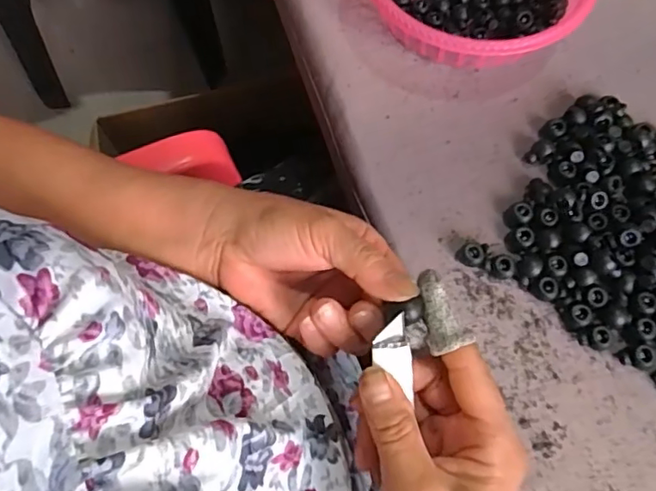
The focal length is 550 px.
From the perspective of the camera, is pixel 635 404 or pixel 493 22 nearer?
pixel 635 404

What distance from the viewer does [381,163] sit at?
0.386m

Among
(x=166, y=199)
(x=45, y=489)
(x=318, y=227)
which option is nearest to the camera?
(x=45, y=489)

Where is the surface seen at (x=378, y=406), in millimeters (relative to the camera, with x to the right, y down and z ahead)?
(23, 73, 261)

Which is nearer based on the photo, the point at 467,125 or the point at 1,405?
the point at 1,405

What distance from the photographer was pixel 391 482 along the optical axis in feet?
0.820

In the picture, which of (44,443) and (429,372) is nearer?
(44,443)

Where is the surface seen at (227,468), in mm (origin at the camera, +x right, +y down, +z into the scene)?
(-40, 89, 230)

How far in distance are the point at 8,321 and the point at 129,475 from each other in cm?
6.6

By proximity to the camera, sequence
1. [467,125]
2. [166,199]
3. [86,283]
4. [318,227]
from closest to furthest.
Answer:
[86,283] < [318,227] < [166,199] < [467,125]

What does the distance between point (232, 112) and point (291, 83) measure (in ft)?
0.347

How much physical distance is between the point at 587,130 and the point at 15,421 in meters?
0.365

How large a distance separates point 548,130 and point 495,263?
0.365ft

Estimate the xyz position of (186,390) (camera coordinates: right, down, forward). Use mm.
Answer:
(-58, 59, 233)

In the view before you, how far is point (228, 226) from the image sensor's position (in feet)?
0.991

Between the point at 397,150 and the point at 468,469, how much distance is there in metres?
0.213

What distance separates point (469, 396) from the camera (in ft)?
0.867

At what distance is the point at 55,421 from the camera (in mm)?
180

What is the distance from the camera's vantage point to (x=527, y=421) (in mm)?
331

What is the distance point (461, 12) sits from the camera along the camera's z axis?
410mm

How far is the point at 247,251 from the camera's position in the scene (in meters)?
0.299

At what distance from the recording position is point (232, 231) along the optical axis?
0.987 feet

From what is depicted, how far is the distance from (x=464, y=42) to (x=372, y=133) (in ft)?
0.288
